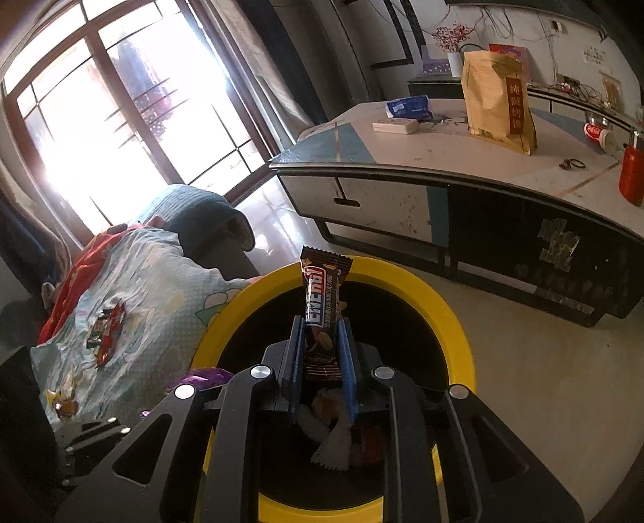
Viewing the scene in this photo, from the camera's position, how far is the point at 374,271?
0.791 ft

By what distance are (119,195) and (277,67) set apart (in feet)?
4.871

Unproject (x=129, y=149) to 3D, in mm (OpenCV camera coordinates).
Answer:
(-1373, -824, 1230)

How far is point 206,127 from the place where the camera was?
1.596 metres

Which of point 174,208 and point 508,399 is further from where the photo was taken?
point 174,208

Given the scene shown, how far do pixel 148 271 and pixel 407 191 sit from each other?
0.596m

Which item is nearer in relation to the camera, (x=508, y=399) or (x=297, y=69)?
(x=508, y=399)

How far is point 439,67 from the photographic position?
1.260m

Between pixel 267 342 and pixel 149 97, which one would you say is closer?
pixel 267 342

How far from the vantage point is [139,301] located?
285 mm

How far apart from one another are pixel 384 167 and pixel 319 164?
0.758 feet

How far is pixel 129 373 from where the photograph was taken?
0.192m

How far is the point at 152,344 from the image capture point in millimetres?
213

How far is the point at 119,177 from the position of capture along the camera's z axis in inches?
49.43

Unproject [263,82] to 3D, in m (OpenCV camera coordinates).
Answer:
(-0.426, -1.373, 1.459)

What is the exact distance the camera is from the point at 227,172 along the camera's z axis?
187.7cm

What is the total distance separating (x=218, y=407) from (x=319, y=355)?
0.061 meters

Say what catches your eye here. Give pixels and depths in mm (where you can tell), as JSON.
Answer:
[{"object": "red candy wrapper", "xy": [107, 334]}, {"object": "floral quilt", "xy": [153, 281], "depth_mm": 302}, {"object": "brown chocolate bar wrapper", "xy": [322, 310], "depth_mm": 126}]
